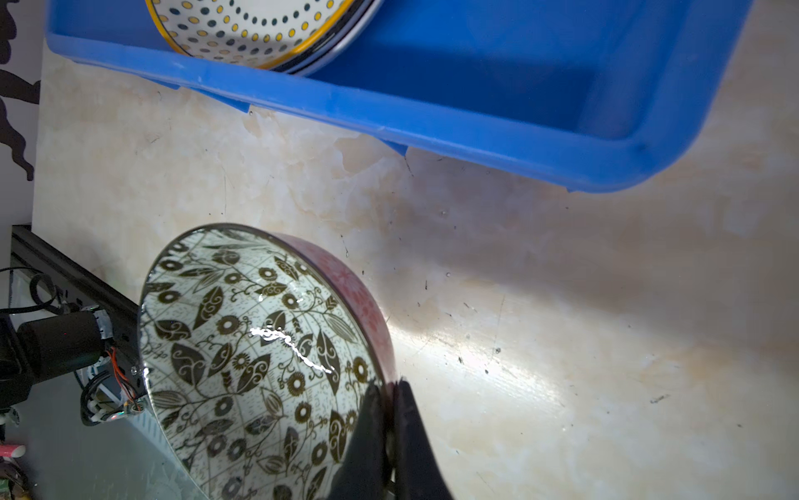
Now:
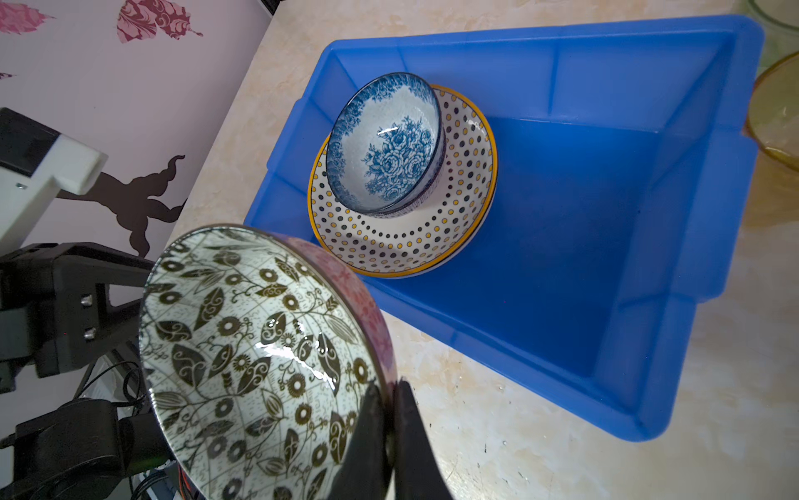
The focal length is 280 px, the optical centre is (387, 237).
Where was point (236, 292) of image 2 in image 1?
moved
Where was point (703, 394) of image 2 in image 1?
[714, 161]
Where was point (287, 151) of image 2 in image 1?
out of view
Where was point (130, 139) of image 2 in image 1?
out of view
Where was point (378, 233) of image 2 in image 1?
[260, 20]
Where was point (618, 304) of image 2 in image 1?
[611, 52]
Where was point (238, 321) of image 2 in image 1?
moved
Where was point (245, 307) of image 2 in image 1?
moved
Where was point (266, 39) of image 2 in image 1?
out of view
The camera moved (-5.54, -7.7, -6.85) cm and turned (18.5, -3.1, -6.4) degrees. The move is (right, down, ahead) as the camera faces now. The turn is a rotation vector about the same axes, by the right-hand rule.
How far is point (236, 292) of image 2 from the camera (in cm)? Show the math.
Same point in image 1: it moved, so can't triangulate
Estimated depth ≈ 13.6 cm
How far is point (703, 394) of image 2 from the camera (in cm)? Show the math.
Same point in image 1: (714, 161)
Lens distortion: small, but non-square pixels can throw off triangulation
Estimated depth ≈ 19.8 cm
